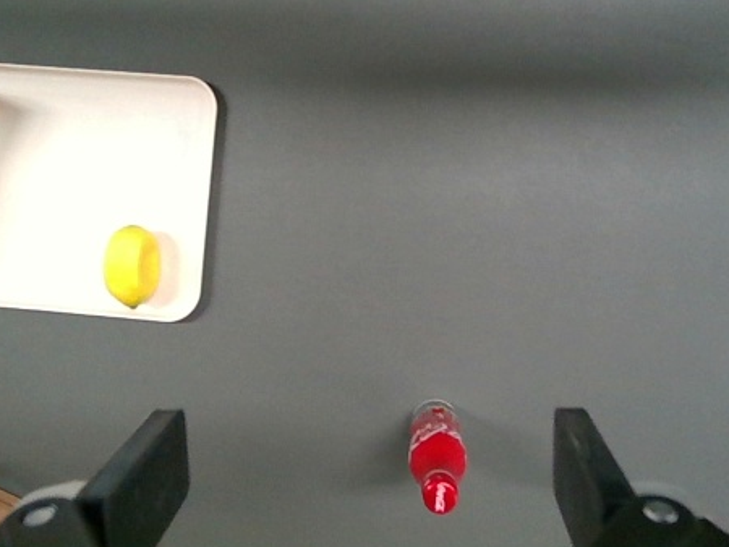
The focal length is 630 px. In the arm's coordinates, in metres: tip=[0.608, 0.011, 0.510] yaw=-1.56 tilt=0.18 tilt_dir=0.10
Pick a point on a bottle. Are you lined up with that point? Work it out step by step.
Bottle: at (438, 457)
Going straight down, the gripper lands at: (405, 279)
Error right in the image: about 0.028 m
Error up in the image: about -0.136 m
Image right, in the arm's axes = (cos(yaw), sin(yaw)) = (cos(-1.56), sin(-1.56)) = (0.011, -1.000)
Image up, in the arm's axes = (-sin(yaw), cos(yaw)) = (1.000, 0.011)
Move = error right * image right + error up * image up = 0.028 * (0.011, -1.000) + (-0.136) * (1.000, 0.011) = (-0.136, -0.029) m
Target = tip + move = (0.608, 0.011) + (-0.136, -0.029) = (0.472, -0.018) m
Length of the move = sqrt((-0.136)^2 + (-0.029)^2) = 0.139 m
Lined up (within 0.02 m)? 0.139 >= 0.02, so no
